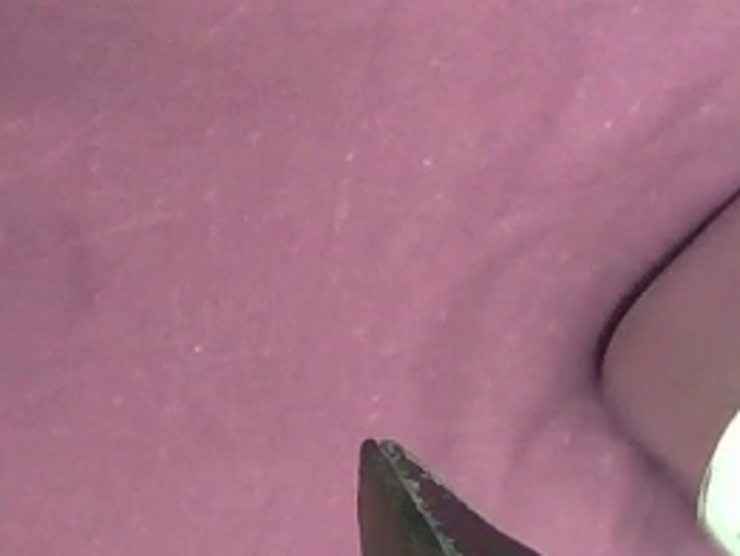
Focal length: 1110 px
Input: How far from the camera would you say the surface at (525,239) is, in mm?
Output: 265 millimetres
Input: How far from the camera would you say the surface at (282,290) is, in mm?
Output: 237 millimetres
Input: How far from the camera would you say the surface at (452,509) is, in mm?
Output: 117 millimetres
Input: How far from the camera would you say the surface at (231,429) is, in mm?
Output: 247 millimetres
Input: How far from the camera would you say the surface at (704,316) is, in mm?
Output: 276 millimetres
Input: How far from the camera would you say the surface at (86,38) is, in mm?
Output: 190 millimetres
